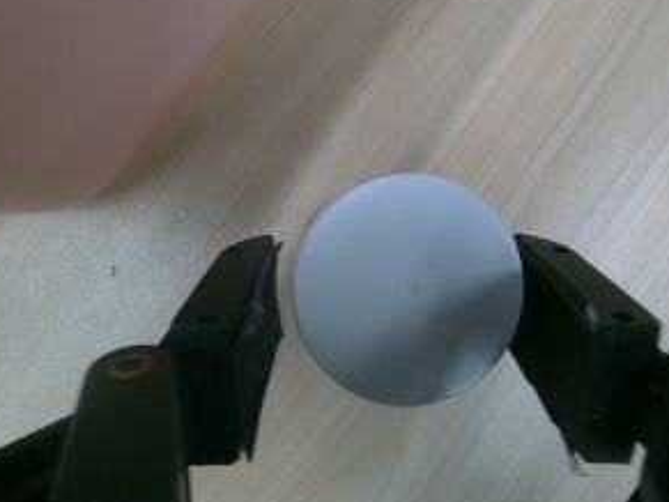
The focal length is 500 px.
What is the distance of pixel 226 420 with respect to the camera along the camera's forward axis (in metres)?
0.073

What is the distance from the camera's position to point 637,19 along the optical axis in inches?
5.50

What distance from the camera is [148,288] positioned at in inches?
5.26

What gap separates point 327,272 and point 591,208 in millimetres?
103

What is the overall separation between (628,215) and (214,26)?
12.6cm

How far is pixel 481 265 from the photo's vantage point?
7.7 cm

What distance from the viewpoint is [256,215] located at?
0.442 ft

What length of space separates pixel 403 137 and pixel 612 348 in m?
0.084

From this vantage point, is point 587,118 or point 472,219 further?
point 587,118

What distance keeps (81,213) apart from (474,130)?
108 millimetres

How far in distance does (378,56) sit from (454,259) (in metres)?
0.079

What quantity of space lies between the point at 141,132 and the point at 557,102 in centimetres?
11.3

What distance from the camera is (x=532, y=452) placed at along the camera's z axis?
0.147m

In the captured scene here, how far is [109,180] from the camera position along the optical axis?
0.411 feet

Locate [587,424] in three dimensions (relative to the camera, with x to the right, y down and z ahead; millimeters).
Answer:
(37, 25, 72)

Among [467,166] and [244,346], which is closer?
[244,346]

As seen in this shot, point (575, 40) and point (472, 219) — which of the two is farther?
point (575, 40)

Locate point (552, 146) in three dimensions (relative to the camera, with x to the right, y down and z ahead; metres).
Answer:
(0.062, -0.030, 0.140)

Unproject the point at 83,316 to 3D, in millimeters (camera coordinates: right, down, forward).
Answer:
(-66, 17, 133)

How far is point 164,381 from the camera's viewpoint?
0.065 m

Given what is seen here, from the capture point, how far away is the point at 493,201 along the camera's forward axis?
0.460 ft
